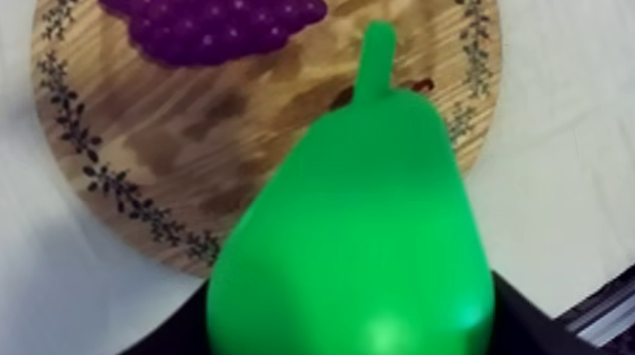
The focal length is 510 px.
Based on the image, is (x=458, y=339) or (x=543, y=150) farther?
(x=543, y=150)

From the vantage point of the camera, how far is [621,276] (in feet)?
1.373

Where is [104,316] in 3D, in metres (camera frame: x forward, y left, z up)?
(0.337, 0.157, -0.100)

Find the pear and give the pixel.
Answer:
[348,264]

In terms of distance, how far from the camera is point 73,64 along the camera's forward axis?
305 millimetres

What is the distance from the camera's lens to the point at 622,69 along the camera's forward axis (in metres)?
0.373

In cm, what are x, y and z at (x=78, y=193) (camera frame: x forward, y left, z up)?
(31.3, 16.1, -1.0)

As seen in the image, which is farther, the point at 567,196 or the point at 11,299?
the point at 567,196

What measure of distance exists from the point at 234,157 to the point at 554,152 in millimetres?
247

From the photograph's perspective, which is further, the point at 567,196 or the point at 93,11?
the point at 567,196

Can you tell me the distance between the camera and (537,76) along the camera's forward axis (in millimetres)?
362

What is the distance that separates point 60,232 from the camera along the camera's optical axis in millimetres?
325

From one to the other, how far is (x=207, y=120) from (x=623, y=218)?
1.185 feet

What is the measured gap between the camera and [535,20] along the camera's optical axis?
0.356m

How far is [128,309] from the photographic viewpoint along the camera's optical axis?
0.338 m

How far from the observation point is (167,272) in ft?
1.114

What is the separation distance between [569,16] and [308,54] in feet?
0.712

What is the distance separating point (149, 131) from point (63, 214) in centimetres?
8.8
